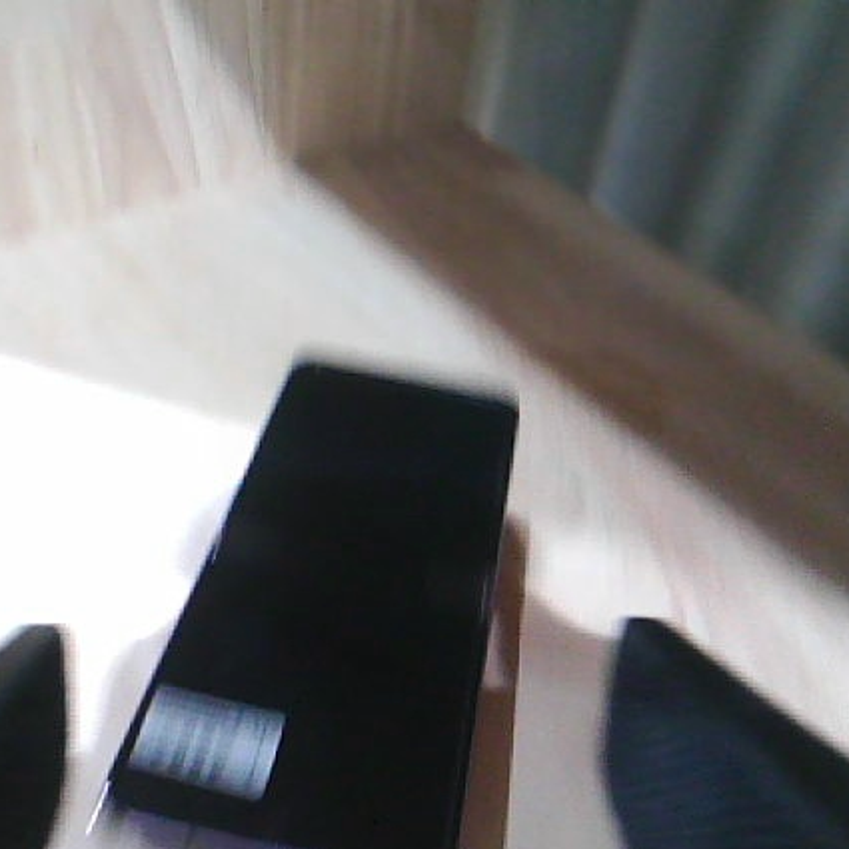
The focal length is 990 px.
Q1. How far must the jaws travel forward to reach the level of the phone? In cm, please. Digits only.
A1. 12

